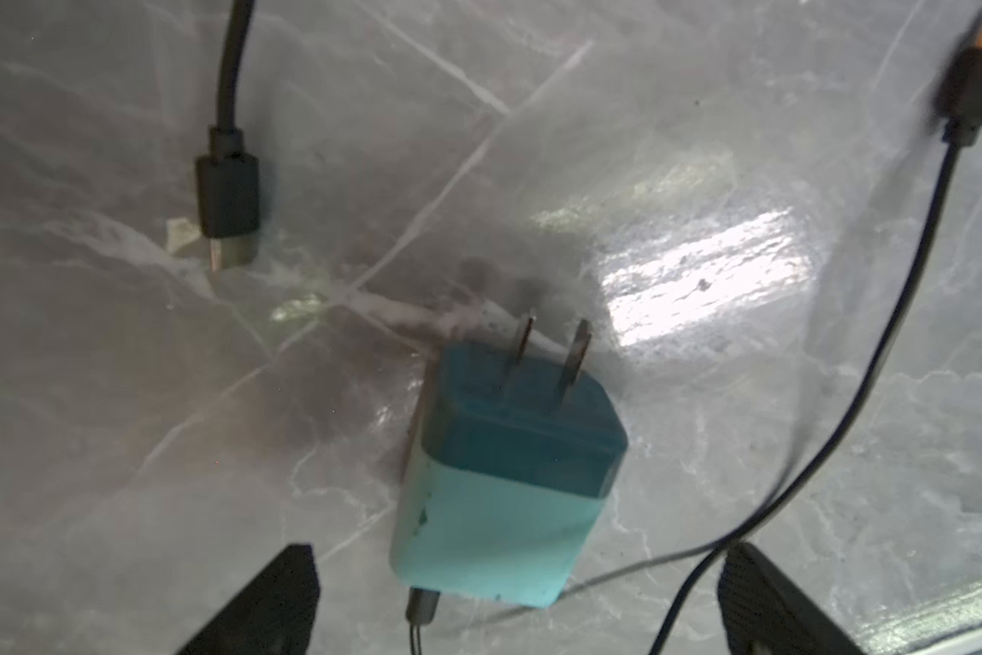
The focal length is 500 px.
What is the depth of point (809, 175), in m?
0.113
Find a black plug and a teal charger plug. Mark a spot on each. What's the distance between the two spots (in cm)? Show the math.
Black plug: pixel (226, 173), depth ≈ 9.0 cm
Teal charger plug: pixel (516, 452), depth ≈ 9.6 cm
Difference in the image plane ≈ 7.2 cm
Depth difference = 9.6 − 9.0 = 0.6 cm
Straight-line distance = √(difference in the image plane² + depth difference²) = √(7.2² + 0.6²) = 7.2 cm
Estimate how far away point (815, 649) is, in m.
0.072
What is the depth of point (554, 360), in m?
0.119
